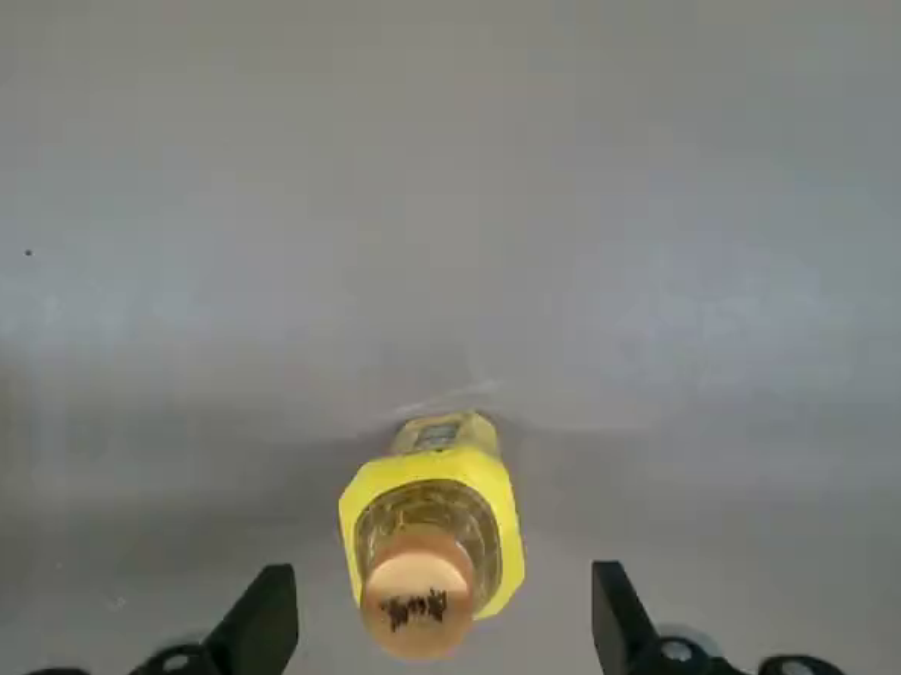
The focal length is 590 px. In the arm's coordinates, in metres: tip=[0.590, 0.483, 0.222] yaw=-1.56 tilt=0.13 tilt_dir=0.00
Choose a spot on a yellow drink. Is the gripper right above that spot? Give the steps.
Yellow drink: at (430, 525)
Going straight down, the gripper lands at: (448, 573)
Gap right in the picture ~ -0.005 m
Gap up in the picture ~ 0.012 m
Picture right, in the arm's axes = (cos(yaw), sin(yaw)) = (cos(-1.56), sin(-1.56)) = (0.011, -1.000)
Picture up, in the arm's axes = (-sin(yaw), cos(yaw)) = (1.000, 0.011)
Move = gap right * picture right + gap up * picture up = -0.005 * (0.011, -1.000) + 0.012 * (1.000, 0.011) = (0.012, 0.005) m
Target = tip + move = (0.590, 0.483) + (0.012, 0.005) = (0.602, 0.488) m
Length of the move = sqrt(0.012**2 + 0.005**2) = 0.013 m
Lined up (within 0.02 m)? 0.013 < 0.02, so yes
